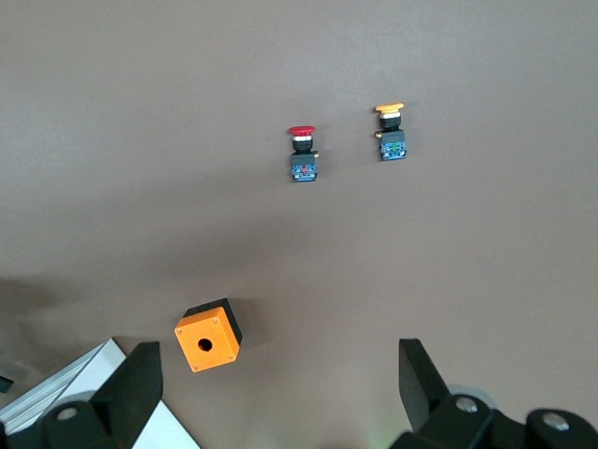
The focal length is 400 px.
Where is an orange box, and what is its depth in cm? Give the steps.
Pixel: (207, 333)
Edges: (199, 305), (218, 365)
Apparent size = √((218 − 199)² + (365 − 305)²) = 63 px
Real size ≈ 9.6 cm
Depth = focal length × real size / apparent size = 400 × 9.6 / 63 = 61.0 cm
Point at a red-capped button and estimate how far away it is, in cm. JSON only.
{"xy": [298, 130], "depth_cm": 56.8}
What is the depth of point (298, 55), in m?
0.568
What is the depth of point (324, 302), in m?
0.649
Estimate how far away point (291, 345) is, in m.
0.666
